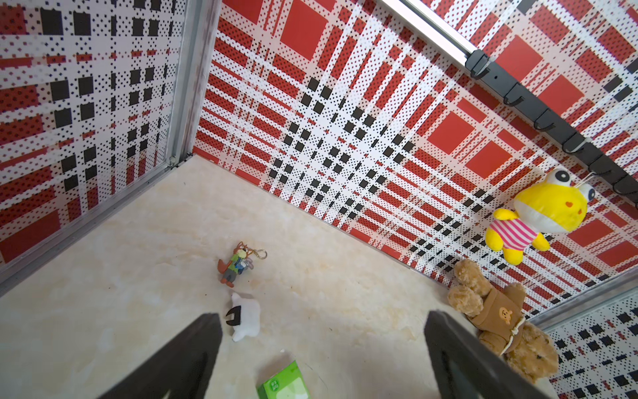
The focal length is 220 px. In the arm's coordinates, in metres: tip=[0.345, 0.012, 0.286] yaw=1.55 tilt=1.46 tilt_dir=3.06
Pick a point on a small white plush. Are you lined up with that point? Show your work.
Small white plush: pixel (245, 320)
Where the gripper would land if it went straight down: below the picture
Offset right in the picture ≈ 0.011 m
Offset up in the picture ≈ 0.123 m
Picture right, in the arm's axes = (cos(yaw), sin(yaw)) = (cos(1.55), sin(1.55)) = (0.021, 1.000)
Picture up, in the arm's axes = (-sin(yaw), cos(yaw)) = (-1.000, 0.021)
Move = offset right × picture right + offset up × picture up = 0.011 × (0.021, 1.000) + 0.123 × (-1.000, 0.021) = (-0.123, 0.014) m
Goal = tip + move = (0.345, 0.012) + (-0.123, 0.014) = (0.222, 0.026) m
Length of the move = √((-0.123)² + 0.014²) = 0.124 m
Lined up (within 0.02 m)? 0.124 ≥ 0.02, so no
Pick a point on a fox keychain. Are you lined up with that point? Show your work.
Fox keychain: pixel (238, 263)
Where the gripper would land if it went straight down: below the picture
Offset right in the picture ≈ -0.024 m
Offset up in the picture ≈ 0.208 m
Picture right, in the arm's axes = (cos(yaw), sin(yaw)) = (cos(1.55), sin(1.55)) = (0.021, 1.000)
Picture up, in the arm's axes = (-sin(yaw), cos(yaw)) = (-1.000, 0.021)
Move = offset right × picture right + offset up × picture up = -0.024 × (0.021, 1.000) + 0.208 × (-1.000, 0.021) = (-0.209, -0.020) m
Goal = tip + move = (0.345, 0.012) + (-0.209, -0.020) = (0.136, -0.008) m
Length of the move = √((-0.209)² + (-0.020)²) = 0.210 m
Lined up (within 0.02 m)? 0.210 ≥ 0.02, so no
